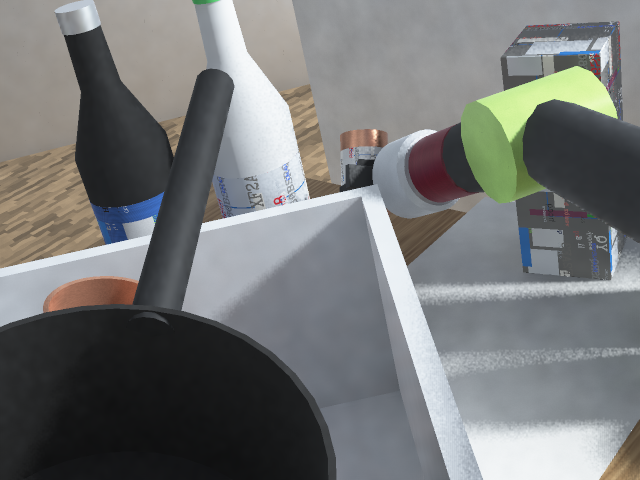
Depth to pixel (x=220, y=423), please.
The depth is 16.3 in.
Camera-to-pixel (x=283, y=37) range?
Maybe 123.0 in.
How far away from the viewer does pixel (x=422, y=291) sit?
The depth is 31.4 in.
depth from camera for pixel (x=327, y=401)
I'd estimate 26.8 in.
